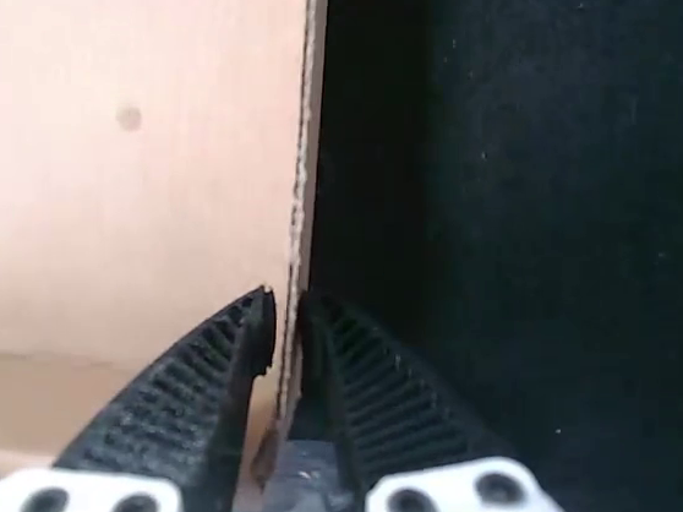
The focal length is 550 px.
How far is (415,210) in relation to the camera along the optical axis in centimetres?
14.6

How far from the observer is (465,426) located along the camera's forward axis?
0.306 feet

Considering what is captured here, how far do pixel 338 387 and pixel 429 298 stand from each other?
2.06 inches

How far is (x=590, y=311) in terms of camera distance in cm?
14.6

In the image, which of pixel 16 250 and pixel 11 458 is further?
pixel 16 250

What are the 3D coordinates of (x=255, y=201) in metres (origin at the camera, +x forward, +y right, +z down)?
(0.144, -0.023, -0.014)

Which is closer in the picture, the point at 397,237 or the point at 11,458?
the point at 11,458

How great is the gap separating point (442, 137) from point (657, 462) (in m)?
0.099

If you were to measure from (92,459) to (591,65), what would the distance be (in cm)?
14.0

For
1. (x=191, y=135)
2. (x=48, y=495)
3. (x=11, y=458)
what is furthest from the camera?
(x=191, y=135)

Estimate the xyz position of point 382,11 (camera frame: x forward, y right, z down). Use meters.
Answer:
(0.143, 0.011, -0.063)

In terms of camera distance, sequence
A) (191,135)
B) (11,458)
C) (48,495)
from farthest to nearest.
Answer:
(191,135), (11,458), (48,495)

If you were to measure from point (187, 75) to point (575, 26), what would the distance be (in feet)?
0.327

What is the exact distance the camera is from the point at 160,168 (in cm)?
14.6

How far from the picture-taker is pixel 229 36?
0.141 metres

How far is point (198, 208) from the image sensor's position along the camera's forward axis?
5.74 inches

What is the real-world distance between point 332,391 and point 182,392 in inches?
1.05

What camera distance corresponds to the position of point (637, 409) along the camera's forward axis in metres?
0.147

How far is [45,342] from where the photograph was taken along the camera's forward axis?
0.498 ft

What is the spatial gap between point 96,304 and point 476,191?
0.348 ft

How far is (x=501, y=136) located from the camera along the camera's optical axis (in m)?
0.143

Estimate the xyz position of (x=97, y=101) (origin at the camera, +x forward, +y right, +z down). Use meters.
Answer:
(0.145, -0.065, -0.041)

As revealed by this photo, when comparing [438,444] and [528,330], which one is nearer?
[438,444]
